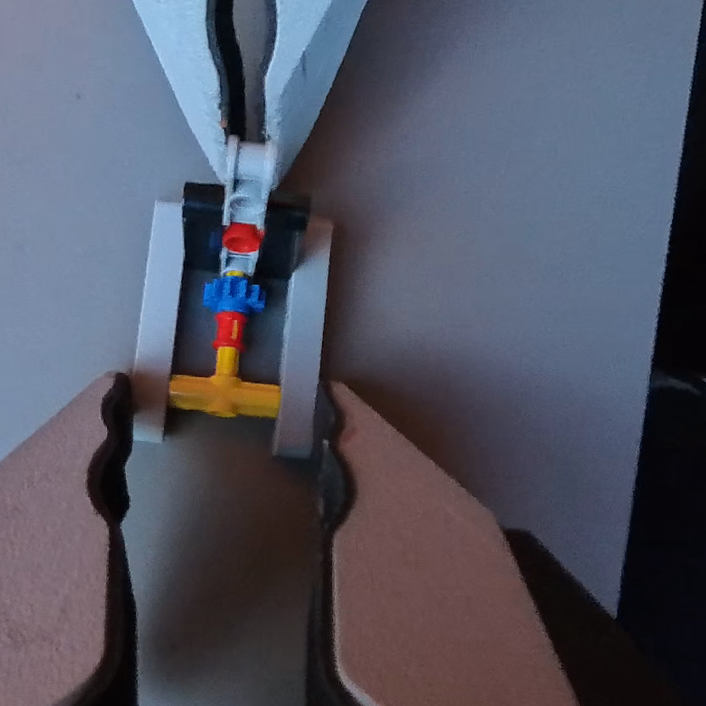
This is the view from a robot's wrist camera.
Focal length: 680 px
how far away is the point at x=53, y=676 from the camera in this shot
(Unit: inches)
2.5 inches
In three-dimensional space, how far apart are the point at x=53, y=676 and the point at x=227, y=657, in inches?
3.1 inches
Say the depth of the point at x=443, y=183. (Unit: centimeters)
18.8 centimeters
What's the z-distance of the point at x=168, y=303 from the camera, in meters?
0.148 meters
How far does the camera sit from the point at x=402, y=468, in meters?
0.106 meters
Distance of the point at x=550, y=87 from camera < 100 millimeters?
no
